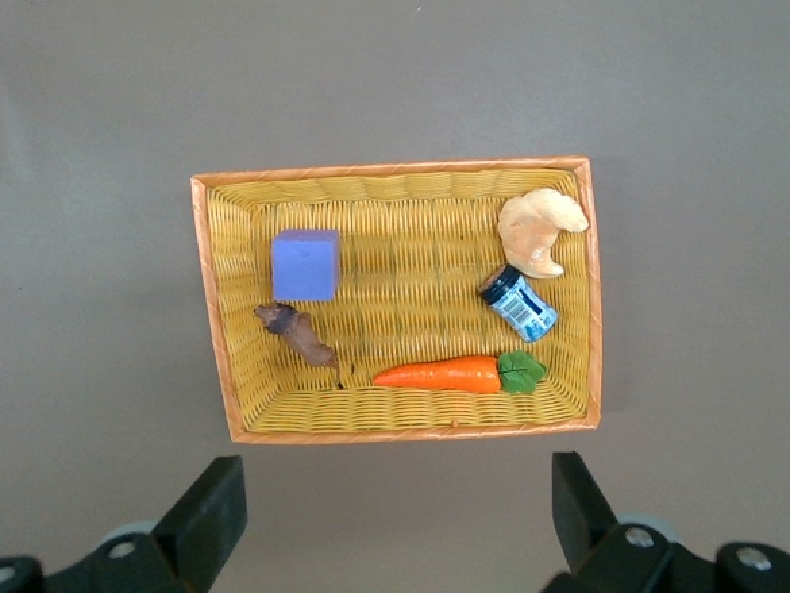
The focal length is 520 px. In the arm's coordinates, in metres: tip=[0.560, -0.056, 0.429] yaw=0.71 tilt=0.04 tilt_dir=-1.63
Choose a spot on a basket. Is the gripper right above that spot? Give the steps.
Basket: pixel (415, 222)
Going straight down, the gripper lands at: (432, 269)
Offset right in the image ≈ -0.019 m
Offset up in the image ≈ 0.053 m
Image right, in the arm's axes = (cos(yaw), sin(yaw)) = (cos(0.71), sin(0.71)) = (0.758, 0.652)
Image up, in the arm's axes = (-sin(yaw), cos(yaw)) = (-0.652, 0.758)
Move = offset right * image right + offset up * image up = -0.019 * (0.758, 0.652) + 0.053 * (-0.652, 0.758) = (-0.049, 0.028) m
Target = tip + move = (0.560, -0.056) + (-0.049, 0.028) = (0.511, -0.028) m
Length of the move = sqrt((-0.049)^2 + 0.028^2) = 0.056 m
Lined up (within 0.02 m)? 0.056 >= 0.02, so no
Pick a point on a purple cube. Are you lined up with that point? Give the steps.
Purple cube: pixel (304, 254)
Going straight down, the gripper lands at: (432, 269)
Offset right in the image ≈ -0.125 m
Offset up in the image ≈ 0.026 m
Image right, in the arm's axes = (cos(yaw), sin(yaw)) = (cos(0.71), sin(0.71)) = (0.758, 0.652)
Image up, in the arm's axes = (-sin(yaw), cos(yaw)) = (-0.652, 0.758)
Move = offset right * image right + offset up * image up = -0.125 * (0.758, 0.652) + 0.026 * (-0.652, 0.758) = (-0.112, -0.062) m
Target = tip + move = (0.560, -0.056) + (-0.112, -0.062) = (0.448, -0.118) m
Length of the move = sqrt((-0.112)^2 + (-0.062)^2) = 0.128 m
Lined up (within 0.02 m)? 0.128 >= 0.02, so no
